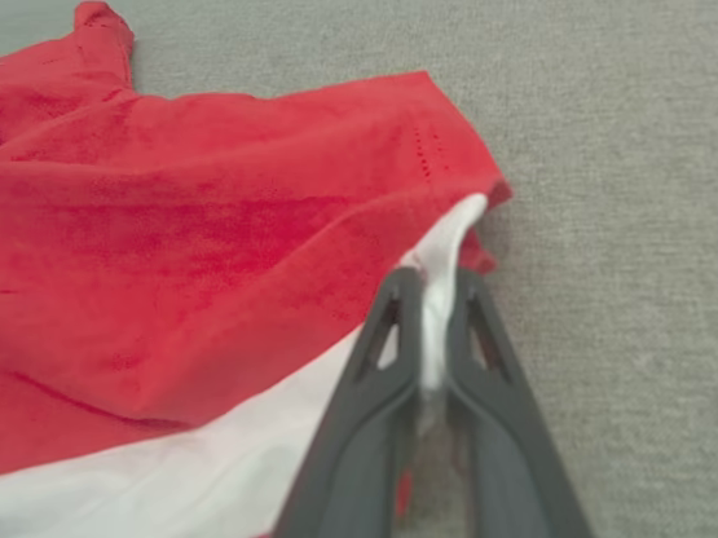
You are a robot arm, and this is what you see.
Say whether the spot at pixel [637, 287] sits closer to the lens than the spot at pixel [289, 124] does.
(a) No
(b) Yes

(b) Yes

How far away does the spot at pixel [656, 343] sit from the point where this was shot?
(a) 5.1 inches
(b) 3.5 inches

(a) 5.1 inches

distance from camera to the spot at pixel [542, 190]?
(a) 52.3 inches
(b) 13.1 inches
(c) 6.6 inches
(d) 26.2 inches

(c) 6.6 inches

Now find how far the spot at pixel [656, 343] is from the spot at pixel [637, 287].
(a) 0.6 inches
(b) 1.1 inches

(a) 0.6 inches

